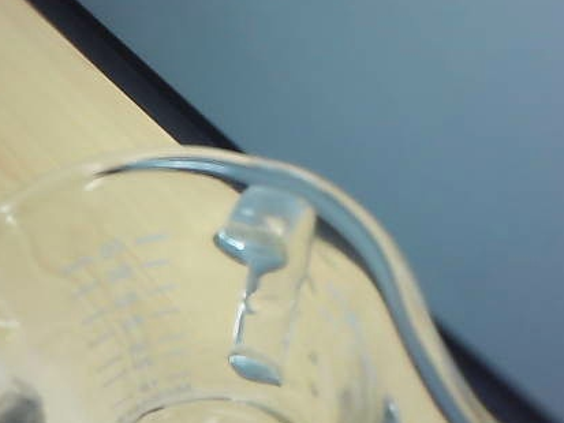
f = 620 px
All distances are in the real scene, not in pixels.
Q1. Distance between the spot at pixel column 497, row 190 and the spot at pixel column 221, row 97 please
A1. 0.83 metres.

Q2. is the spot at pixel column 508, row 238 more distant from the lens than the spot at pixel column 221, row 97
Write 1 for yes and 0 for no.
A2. 0

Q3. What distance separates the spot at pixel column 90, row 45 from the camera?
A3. 2.02 metres.

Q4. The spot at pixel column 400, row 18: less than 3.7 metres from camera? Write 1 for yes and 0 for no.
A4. 1

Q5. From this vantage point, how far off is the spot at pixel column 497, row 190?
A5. 1.55 metres.

